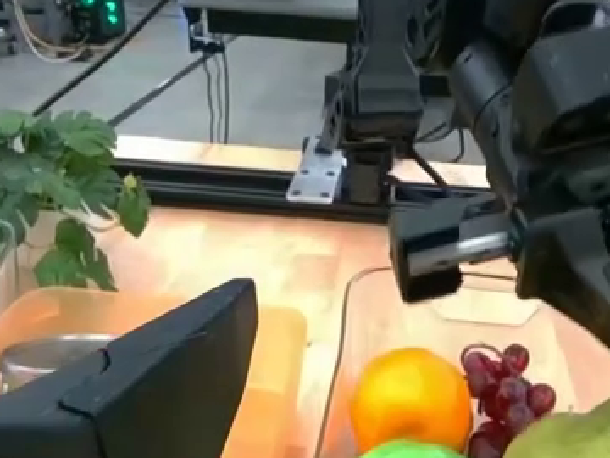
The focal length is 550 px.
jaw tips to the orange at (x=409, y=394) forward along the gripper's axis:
5.9 inches
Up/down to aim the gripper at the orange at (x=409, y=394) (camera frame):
Down
